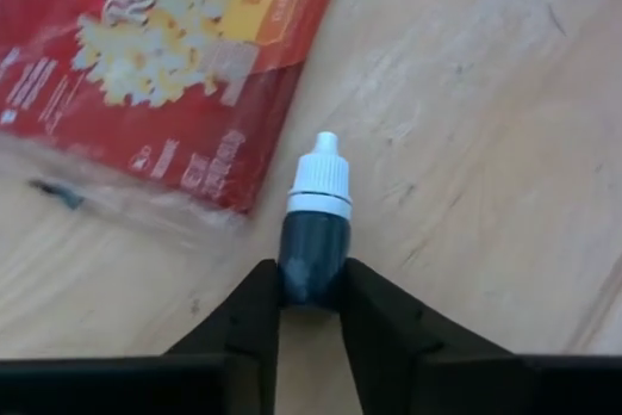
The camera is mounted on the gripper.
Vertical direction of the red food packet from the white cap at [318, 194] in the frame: up
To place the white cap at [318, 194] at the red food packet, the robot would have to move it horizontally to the left in the image.
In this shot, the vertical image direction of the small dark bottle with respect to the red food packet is down.
